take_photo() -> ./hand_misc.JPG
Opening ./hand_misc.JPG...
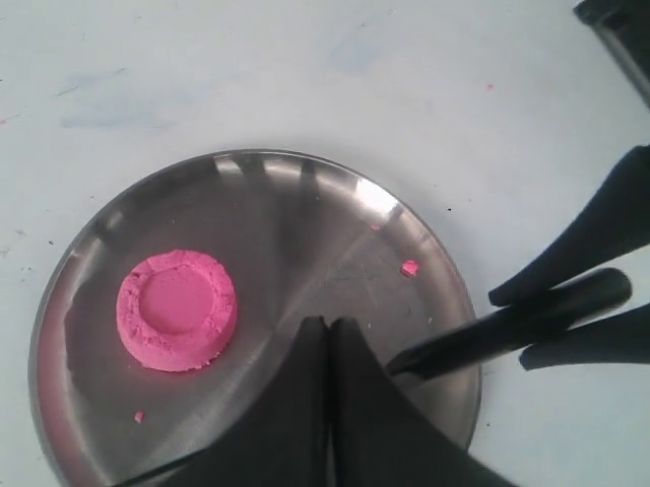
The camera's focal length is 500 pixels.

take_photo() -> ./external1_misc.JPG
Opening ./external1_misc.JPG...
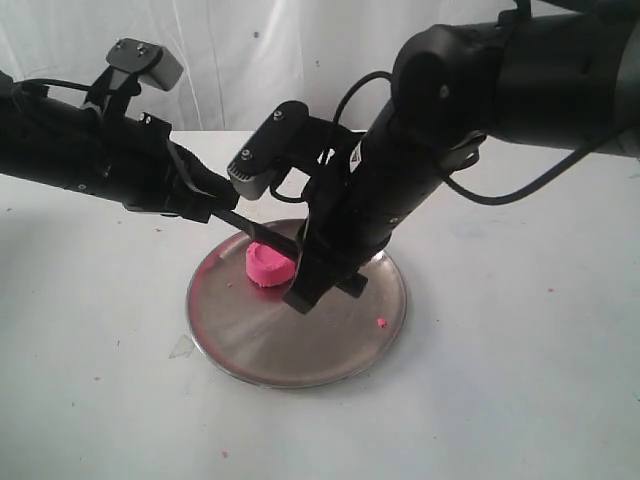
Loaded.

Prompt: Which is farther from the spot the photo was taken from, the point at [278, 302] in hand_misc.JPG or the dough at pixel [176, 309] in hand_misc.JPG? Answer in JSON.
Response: {"result": "point at [278, 302] in hand_misc.JPG"}

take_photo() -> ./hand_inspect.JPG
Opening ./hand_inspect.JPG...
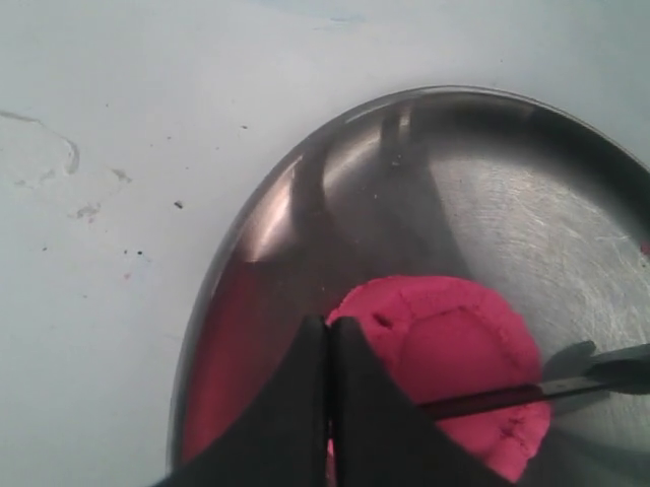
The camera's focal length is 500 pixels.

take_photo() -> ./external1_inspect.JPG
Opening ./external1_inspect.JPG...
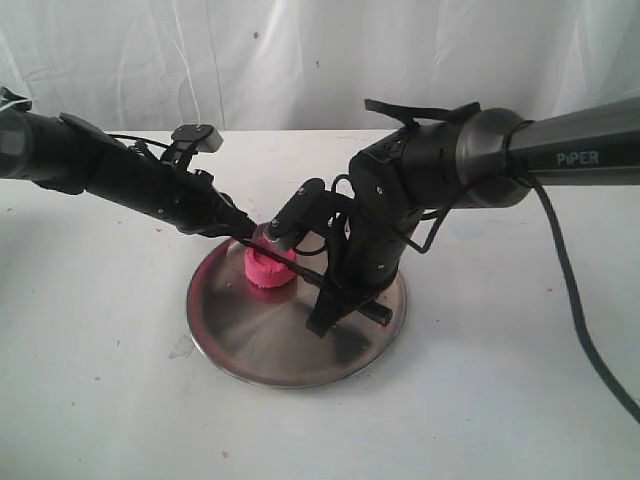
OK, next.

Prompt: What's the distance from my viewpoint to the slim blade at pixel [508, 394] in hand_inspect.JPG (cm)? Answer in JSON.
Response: {"result_cm": 14.2}

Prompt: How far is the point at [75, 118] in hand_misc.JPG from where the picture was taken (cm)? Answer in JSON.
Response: {"result_cm": 37.2}

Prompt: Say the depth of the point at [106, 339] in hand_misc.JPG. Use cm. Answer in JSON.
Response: {"result_cm": 29.3}

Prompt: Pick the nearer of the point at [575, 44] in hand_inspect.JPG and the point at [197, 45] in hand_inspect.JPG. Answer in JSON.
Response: {"result": "point at [197, 45] in hand_inspect.JPG"}

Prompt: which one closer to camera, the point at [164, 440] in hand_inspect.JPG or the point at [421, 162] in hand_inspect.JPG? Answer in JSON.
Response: {"result": "point at [164, 440] in hand_inspect.JPG"}

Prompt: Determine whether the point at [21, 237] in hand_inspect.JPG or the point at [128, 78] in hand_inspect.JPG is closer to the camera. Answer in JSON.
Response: {"result": "point at [21, 237] in hand_inspect.JPG"}

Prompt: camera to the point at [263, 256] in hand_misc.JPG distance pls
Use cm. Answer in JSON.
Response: {"result_cm": 34.1}

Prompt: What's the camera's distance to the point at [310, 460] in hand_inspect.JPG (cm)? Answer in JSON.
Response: {"result_cm": 6.4}

